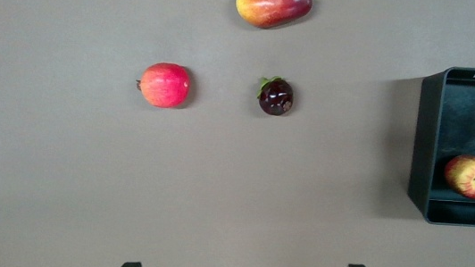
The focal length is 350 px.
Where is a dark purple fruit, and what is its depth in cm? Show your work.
Location: (276, 93)
Opposite edges: (275, 77), (275, 115)
Size in pixels = 115 − 77 = 38 px
Real size ≈ 6.4 cm
Depth = focal length × real size / size in pixels = 350 × 6.4 / 38 = 58.9 cm
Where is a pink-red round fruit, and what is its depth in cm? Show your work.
Location: (162, 85)
Opposite edges: (137, 85), (189, 85)
Size in pixels = 189 − 137 = 52 px
Real size ≈ 8.4 cm
Depth = focal length × real size / size in pixels = 350 × 8.4 / 52 = 56.5 cm
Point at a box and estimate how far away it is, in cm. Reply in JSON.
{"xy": [469, 113], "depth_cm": 61.0}
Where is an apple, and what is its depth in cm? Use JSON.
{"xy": [469, 173], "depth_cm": 56.5}
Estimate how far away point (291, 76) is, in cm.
61.1
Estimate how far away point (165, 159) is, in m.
0.647
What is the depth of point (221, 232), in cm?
66.9
